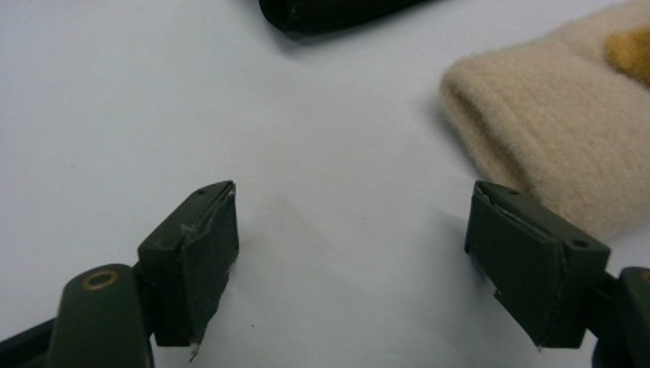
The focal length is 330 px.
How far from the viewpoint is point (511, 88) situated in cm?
11.0

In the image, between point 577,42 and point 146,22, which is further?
point 146,22

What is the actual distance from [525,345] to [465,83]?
84 mm

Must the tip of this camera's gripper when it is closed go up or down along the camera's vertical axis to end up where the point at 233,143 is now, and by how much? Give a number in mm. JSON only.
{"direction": "up", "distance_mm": 22}

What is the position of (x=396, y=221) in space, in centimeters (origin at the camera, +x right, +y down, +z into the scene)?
(2.4, 1.3, 11.0)

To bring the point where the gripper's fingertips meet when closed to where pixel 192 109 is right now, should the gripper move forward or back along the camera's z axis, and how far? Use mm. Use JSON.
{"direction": "forward", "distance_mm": 22}

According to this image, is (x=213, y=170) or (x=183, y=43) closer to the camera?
(x=213, y=170)

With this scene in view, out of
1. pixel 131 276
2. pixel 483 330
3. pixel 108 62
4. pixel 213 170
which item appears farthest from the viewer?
pixel 108 62

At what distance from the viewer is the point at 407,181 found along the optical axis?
0.118 metres

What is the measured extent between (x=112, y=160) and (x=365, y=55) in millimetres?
111

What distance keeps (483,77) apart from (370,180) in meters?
0.052

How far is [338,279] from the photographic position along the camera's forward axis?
0.334 feet

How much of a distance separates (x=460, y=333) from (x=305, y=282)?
1.85 inches

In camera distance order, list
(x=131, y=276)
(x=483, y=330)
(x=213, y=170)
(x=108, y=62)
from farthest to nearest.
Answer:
1. (x=108, y=62)
2. (x=213, y=170)
3. (x=483, y=330)
4. (x=131, y=276)

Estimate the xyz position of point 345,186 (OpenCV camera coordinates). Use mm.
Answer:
(7, 1, 117)

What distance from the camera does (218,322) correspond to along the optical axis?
96mm

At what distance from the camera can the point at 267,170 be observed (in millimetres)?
120

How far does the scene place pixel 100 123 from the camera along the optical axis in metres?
0.132

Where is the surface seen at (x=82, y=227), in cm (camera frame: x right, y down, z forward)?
(-8.1, 1.5, 11.1)

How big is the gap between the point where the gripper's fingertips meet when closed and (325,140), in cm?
2.8

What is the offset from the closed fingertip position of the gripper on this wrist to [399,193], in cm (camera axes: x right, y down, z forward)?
(1.7, -0.3, 0.3)

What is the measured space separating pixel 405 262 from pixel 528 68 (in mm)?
79

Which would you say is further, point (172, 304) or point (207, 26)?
point (207, 26)

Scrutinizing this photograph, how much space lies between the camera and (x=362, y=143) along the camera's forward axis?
125 mm

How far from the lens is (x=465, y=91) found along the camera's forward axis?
115 mm

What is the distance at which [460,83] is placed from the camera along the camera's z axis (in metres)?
0.116

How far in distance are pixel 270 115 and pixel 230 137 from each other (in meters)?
0.018
